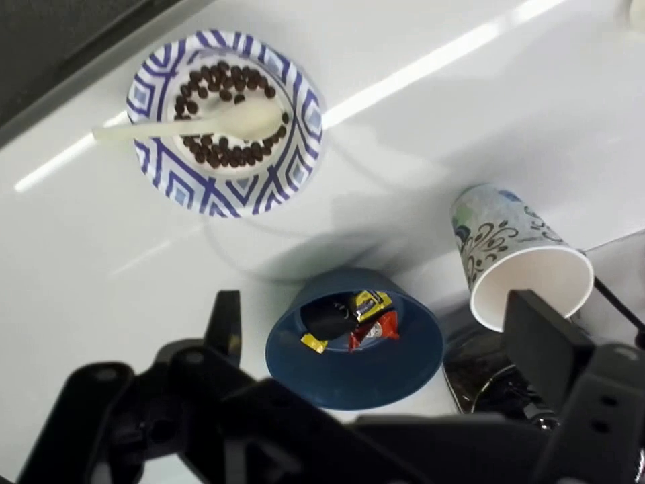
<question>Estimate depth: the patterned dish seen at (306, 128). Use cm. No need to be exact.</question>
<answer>38 cm</answer>
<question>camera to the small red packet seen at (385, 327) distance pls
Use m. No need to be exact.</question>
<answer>0.52 m</answer>
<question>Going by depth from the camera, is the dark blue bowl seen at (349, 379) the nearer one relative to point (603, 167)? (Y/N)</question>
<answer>N</answer>
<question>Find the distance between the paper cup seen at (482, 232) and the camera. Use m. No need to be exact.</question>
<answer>0.41 m</answer>
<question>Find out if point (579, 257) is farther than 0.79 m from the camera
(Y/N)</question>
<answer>N</answer>
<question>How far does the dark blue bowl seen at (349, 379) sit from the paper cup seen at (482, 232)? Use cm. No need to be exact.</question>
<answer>23 cm</answer>
